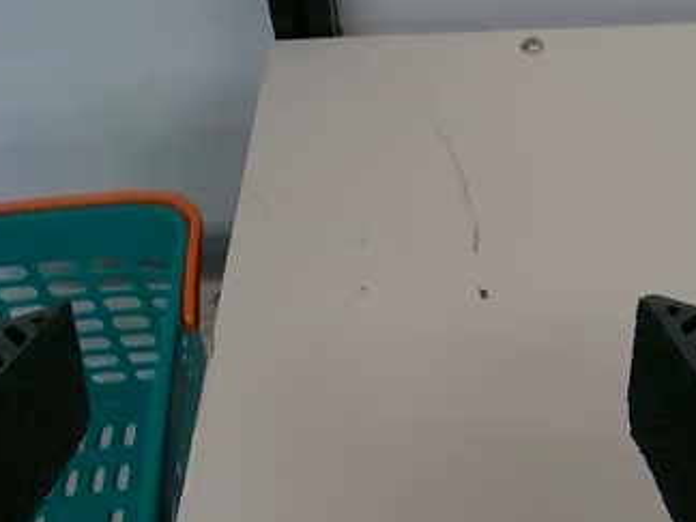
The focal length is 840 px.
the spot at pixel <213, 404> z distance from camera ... 37.5 cm
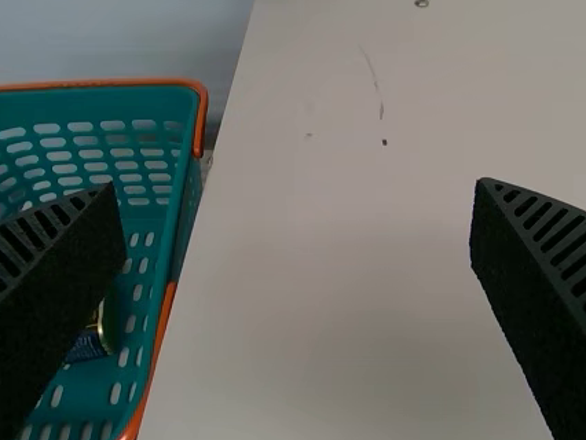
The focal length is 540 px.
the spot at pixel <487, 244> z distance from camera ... 11.7 cm
